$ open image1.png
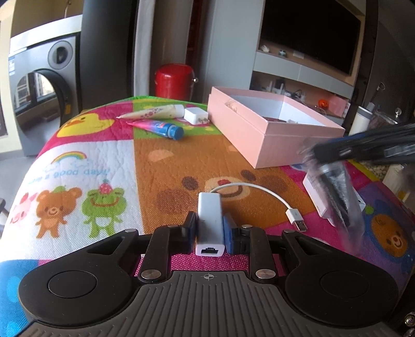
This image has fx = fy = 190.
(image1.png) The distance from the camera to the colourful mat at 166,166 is 9 in.
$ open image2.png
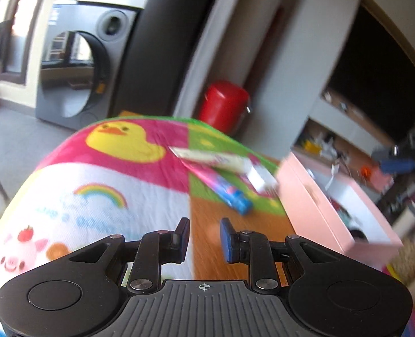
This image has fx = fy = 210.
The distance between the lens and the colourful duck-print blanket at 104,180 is 8 in.
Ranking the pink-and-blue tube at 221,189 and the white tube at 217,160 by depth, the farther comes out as the white tube.
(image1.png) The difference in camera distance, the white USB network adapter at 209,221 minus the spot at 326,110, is -83 in.
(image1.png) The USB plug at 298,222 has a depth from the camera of 7 in.
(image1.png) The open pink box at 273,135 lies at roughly 9 in from the camera.
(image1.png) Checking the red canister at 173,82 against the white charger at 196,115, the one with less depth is the white charger.
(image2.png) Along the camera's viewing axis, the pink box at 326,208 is 9 in out.
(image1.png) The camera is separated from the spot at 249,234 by 4 in.
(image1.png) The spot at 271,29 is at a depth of 58 in.
